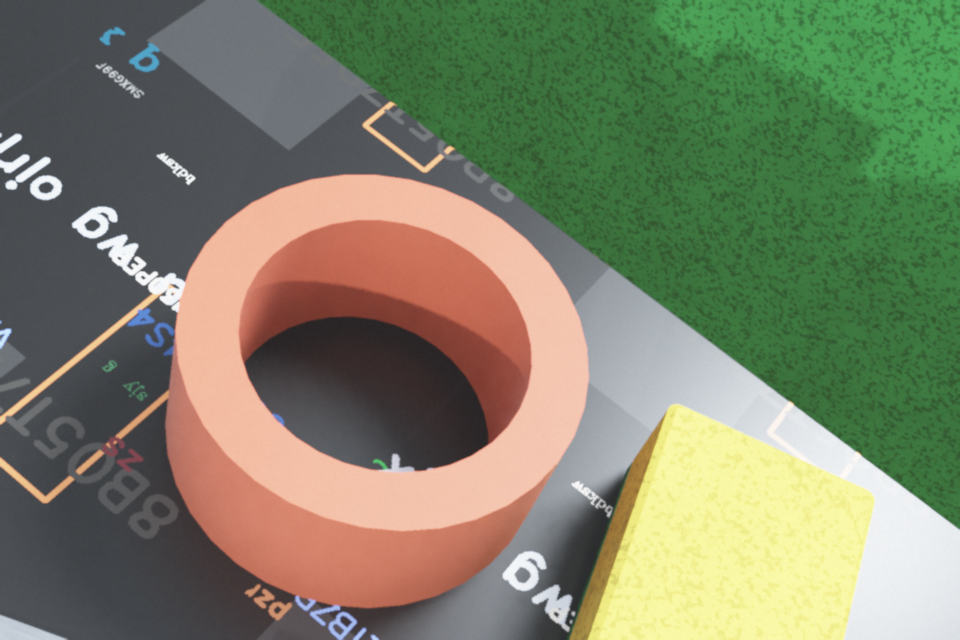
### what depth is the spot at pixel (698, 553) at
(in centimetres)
Around 36.7 cm.

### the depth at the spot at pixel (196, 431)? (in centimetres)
Around 35.3 cm.

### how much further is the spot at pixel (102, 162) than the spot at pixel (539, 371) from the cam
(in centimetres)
Around 6.3 cm.

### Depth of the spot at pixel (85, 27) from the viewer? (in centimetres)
Around 46.7 cm.

